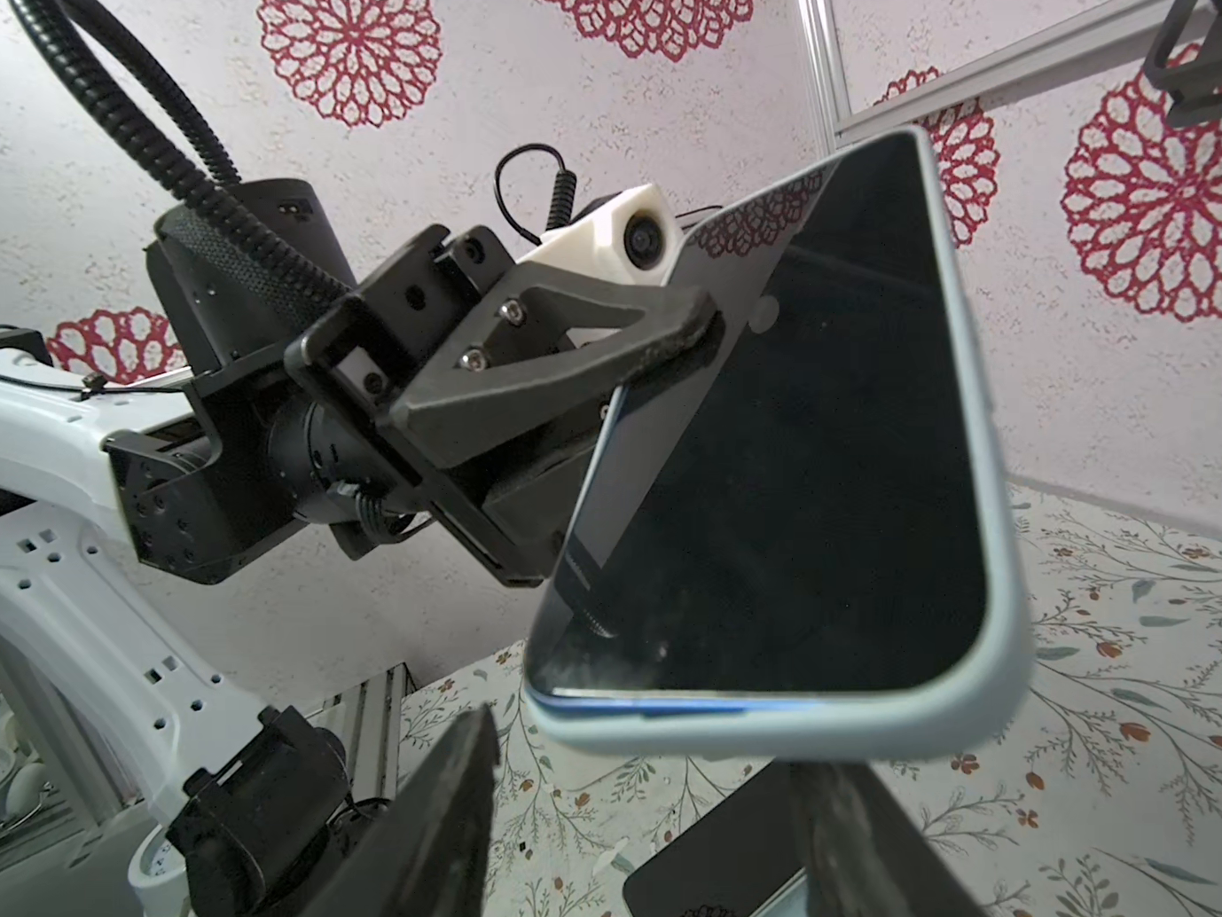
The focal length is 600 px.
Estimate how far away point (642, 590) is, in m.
0.089
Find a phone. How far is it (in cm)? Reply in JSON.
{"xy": [785, 602], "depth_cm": 7.3}
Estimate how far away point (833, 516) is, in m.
0.078
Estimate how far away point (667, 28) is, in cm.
73.2
